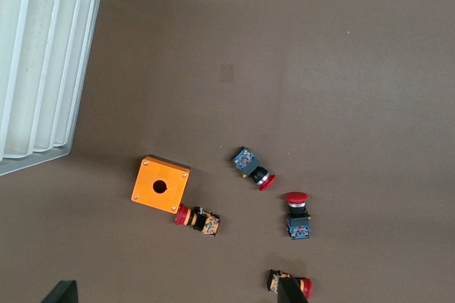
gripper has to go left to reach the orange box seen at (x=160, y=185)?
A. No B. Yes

B

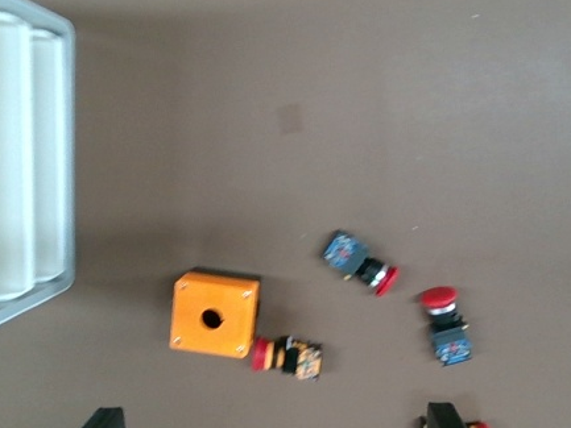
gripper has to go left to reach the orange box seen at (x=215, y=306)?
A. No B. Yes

B

